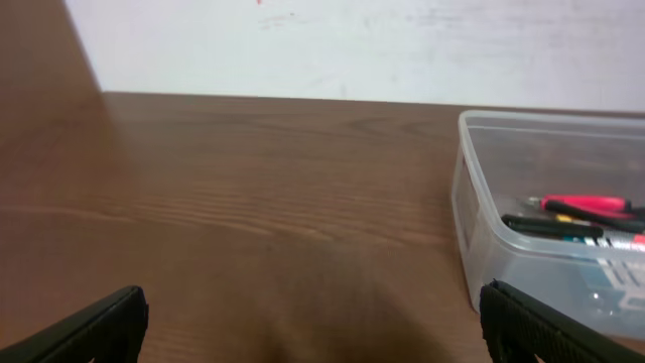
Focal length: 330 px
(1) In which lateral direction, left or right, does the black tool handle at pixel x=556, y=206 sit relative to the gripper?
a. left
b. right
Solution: b
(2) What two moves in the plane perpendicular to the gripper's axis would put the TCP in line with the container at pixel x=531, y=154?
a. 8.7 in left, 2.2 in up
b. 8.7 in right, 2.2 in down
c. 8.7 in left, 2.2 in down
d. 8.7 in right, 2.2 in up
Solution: b
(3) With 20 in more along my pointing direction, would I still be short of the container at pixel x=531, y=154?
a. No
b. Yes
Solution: a
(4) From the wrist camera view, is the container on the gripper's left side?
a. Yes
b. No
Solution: b
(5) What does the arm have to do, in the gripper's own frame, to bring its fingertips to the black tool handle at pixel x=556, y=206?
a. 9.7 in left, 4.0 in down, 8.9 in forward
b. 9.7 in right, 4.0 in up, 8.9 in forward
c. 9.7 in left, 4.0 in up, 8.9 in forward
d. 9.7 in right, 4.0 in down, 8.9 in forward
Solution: d
